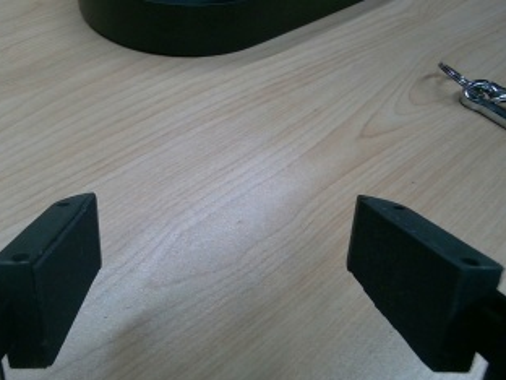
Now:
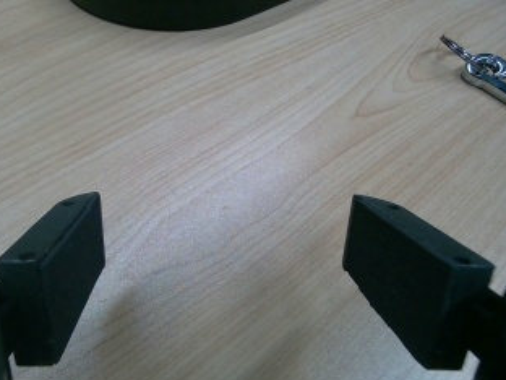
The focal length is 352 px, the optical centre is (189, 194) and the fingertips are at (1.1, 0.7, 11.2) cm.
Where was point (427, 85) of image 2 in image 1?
[428, 108]
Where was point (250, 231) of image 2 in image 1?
[264, 244]
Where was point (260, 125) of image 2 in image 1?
[271, 145]
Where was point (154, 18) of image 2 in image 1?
[170, 44]
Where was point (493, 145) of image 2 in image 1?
[491, 165]
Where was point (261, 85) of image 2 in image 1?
[272, 107]
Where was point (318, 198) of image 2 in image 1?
[327, 214]
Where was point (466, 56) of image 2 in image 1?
[463, 82]
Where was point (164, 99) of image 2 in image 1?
[181, 120]
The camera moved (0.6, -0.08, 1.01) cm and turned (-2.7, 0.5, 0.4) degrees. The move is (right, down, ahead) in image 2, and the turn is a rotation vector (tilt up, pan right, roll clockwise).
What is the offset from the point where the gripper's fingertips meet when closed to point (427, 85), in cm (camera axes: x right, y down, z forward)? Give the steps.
In image 1: (428, 108)
Lens distortion: small
With the camera's turn undone = (428, 108) rotated by (2.7, -0.5, -0.4) degrees = (426, 89)
Shift in y = 89 - 85 = 4 px, too small to triangulate
Depth by eye ~ 17.9 cm
Right of the camera = (x - centre x) * depth / focal length = (427 - 189) * 17.9 / 352 = 12.1 cm
Down from the camera = (y - centre y) * depth / focal length = (85 - 194) * 17.9 / 352 = -5.5 cm
From the fingertips = (right, down, depth) - fingertips = (12.1, -5.5, 17.9) - (1.1, 0.7, 11.2) = (11.0, -6.2, 6.7) cm
If I closed now, would that point be between the fingertips? no
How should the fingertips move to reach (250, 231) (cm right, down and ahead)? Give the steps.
In image 1: (264, 244)
Lens distortion: small
With the camera's turn undone = (264, 244) rotated by (2.7, -0.5, -0.4) degrees = (261, 227)
Shift in x = 261 - 250 = 11 px
Pixels from centre = 261 - 189 = 72 px
Depth = (focal length * move right - pixels from centre * move ahead) / shift = (352 * 0.6 - 72 * 1.01) / 11 = (211.2 - 72.72) / 11 = 138.48 / 11 = 12.6 cm
Right of the camera = (x - centre x) * depth / focal length = (250 - 189) * 12.6 / 352 = 2.2 cm
Down from the camera = (y - centre y) * depth / focal length = (231 - 194) * 12.6 / 352 = 1.3 cm
From the fingertips = (right, down, depth) - fingertips = (2.2, 1.3, 12.6) - (1.1, 0.7, 11.2) = (1.1, 0.6, 1.4) cm
If I closed now, would that point be between the fingertips? maybe
